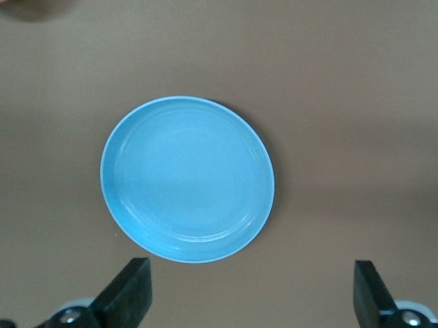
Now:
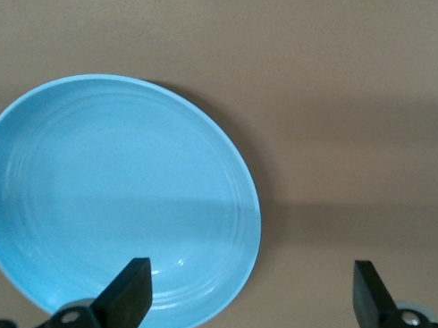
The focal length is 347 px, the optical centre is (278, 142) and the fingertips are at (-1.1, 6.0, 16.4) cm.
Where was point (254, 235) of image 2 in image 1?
[268, 202]
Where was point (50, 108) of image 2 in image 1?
[147, 116]
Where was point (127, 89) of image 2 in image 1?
[195, 104]
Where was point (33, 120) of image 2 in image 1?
[137, 123]
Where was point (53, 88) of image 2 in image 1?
[151, 105]
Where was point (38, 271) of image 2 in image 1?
[133, 220]
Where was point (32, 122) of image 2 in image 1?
[136, 124]
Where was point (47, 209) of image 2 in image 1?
[140, 180]
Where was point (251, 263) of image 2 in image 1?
[266, 218]
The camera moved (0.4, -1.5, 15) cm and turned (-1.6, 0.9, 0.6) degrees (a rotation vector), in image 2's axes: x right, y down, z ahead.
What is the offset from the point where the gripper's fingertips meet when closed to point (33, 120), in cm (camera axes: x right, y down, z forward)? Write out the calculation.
Match in image 1: (137, 123)
Lens distortion: small
Without the rotation = (137, 123) rotated by (1.6, -0.9, -0.6) degrees = (130, 115)
Parallax in x = 130 - 33 = 97 px
Pixels from centre = 130 - 278 = -148 px
Depth = (focal length * move right - pixels from centre * move ahead) / parallax = (347 * 0.4 - (-148) * 15) / 97 = (138.8 - (-2220)) / 97 = 2358.8 / 97 = 24.3 cm
Right of the camera ≈ -17.4 cm
Down from the camera ≈ -1.6 cm
Offset = (right, down, depth) - fingertips = (-17.4, -1.6, 24.3) - (-1.1, 6.0, 16.4) = (-16.3, -7.6, 7.9) cm
If I closed now, would that point be between the fingertips? no
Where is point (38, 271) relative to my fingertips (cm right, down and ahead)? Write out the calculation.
Match in image 1: (133, 220)
Lens distortion: small
Without the rotation = (133, 220) rotated by (1.6, -0.9, -0.6) degrees = (128, 212)
Parallax in x = 128 - 38 = 90 px
Pixels from centre = 128 - 278 = -150 px
Depth = (focal length * move right - pixels from centre * move ahead) / parallax = (347 * 0.4 - (-150) * 15) / 90 = (138.8 - (-2250)) / 90 = 2388.8 / 90 = 26.5 cm
Right of the camera ≈ -18.5 cm
Down from the camera ≈ 10.0 cm
Offset = (right, down, depth) - fingertips = (-18.5, 10.0, 26.5) - (-1.1, 6.0, 16.4) = (-17.4, 4.0, 10.1) cm
If I closed now, would that point be between the fingertips? no
